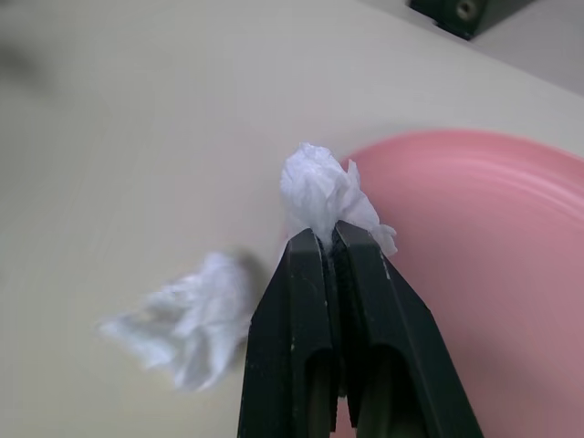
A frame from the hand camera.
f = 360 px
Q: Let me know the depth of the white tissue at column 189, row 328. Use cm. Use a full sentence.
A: The white tissue at column 189, row 328 has a depth from the camera of 14.6 cm.
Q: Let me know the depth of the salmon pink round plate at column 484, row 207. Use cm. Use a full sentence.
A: The salmon pink round plate at column 484, row 207 has a depth from the camera of 19.9 cm.
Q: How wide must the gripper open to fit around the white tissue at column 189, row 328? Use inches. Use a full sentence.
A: The true width of the white tissue at column 189, row 328 is 2.1 in.
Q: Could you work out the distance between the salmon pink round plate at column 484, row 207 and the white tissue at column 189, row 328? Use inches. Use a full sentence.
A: The actual distance between the salmon pink round plate at column 484, row 207 and the white tissue at column 189, row 328 is close to 6.5 in.
